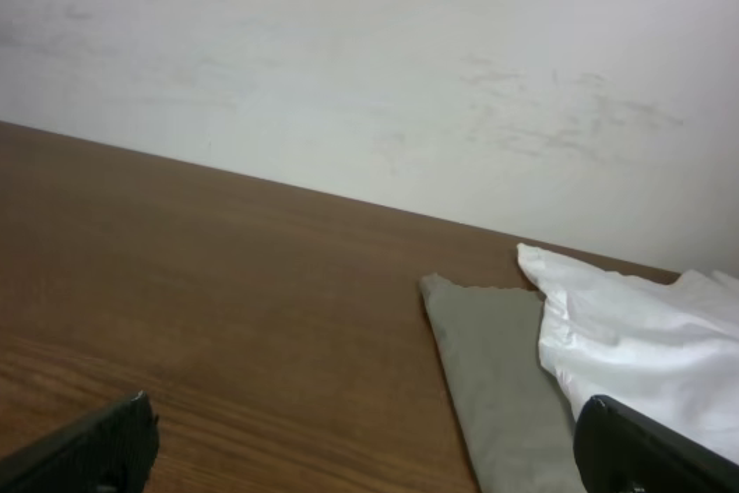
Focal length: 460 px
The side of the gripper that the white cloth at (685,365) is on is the right.
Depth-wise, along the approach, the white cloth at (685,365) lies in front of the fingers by 8.8 in.
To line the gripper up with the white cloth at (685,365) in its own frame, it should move 10.1 in to the right and 6.5 in down.
